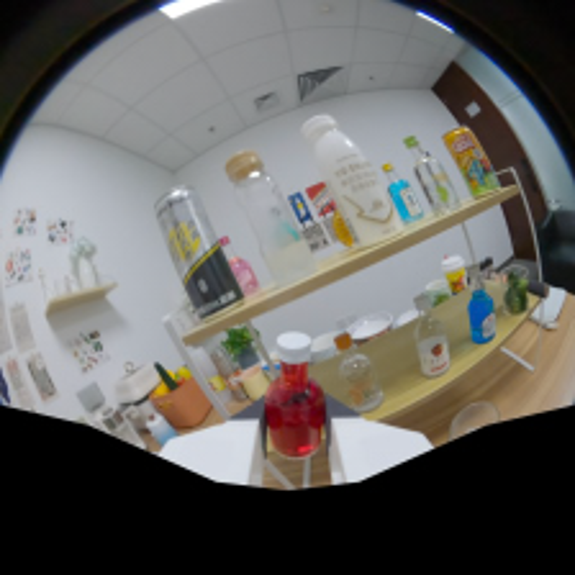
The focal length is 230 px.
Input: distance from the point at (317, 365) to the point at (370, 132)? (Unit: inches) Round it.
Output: About 91 inches
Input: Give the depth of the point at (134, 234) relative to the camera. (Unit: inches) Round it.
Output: About 46 inches
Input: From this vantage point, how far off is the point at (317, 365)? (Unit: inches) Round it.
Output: About 15 inches
